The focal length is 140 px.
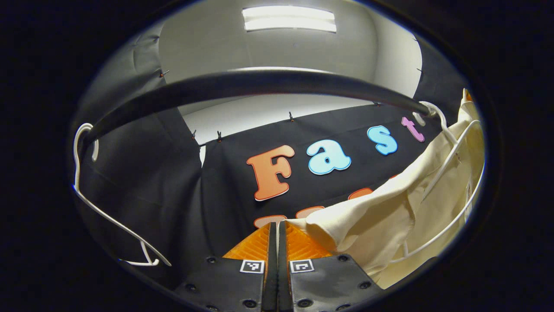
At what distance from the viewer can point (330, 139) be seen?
0.752m

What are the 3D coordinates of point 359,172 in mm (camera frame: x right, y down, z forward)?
(399, 76, 573)

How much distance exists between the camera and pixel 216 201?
26.50 inches

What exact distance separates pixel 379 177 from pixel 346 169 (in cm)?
18.1

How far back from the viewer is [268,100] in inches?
62.41

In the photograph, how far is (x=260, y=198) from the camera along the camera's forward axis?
0.636m

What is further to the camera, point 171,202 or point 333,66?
point 333,66

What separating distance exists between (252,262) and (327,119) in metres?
0.969

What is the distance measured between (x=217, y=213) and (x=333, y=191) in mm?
580

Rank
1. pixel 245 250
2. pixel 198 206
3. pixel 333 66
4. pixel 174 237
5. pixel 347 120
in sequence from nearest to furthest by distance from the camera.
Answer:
1. pixel 245 250
2. pixel 174 237
3. pixel 198 206
4. pixel 347 120
5. pixel 333 66

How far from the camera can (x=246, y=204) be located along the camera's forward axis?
0.634 meters

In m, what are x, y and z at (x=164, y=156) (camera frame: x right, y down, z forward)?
(-0.508, -0.008, 0.481)

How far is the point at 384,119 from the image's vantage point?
27.28 inches

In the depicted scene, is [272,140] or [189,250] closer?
[189,250]

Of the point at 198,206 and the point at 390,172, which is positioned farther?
the point at 198,206

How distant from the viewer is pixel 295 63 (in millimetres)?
1549

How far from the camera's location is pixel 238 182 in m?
0.728

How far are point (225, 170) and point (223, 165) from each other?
4.6 centimetres

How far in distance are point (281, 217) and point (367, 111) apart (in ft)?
3.145

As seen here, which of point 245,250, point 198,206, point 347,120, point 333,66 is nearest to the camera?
point 245,250

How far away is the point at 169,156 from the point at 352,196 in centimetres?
85.6

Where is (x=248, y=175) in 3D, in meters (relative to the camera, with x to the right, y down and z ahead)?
(-0.150, 0.106, 0.740)

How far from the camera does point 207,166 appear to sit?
84.0 cm
